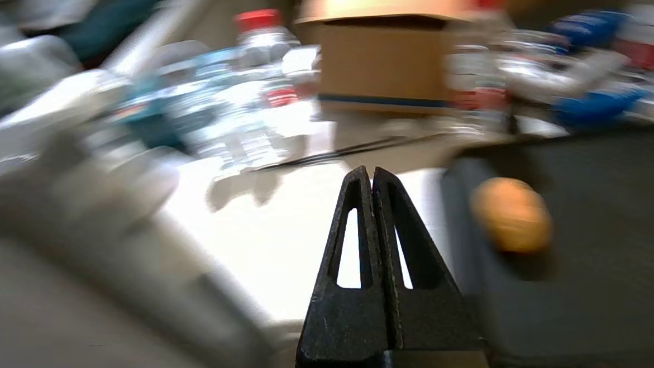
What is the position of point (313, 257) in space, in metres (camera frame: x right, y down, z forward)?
(-0.019, 0.098, 0.481)

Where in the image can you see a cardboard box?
(384, 60)

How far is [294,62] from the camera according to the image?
61.6 cm

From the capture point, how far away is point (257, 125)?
0.617 meters

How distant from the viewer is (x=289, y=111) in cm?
72.2

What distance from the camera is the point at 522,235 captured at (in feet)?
1.233

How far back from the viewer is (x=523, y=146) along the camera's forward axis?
1.647ft

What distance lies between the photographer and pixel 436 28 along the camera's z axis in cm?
48.7

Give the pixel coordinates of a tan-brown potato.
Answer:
(510, 213)

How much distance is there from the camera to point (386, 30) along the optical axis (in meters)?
0.496

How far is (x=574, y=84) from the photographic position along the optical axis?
1.631ft
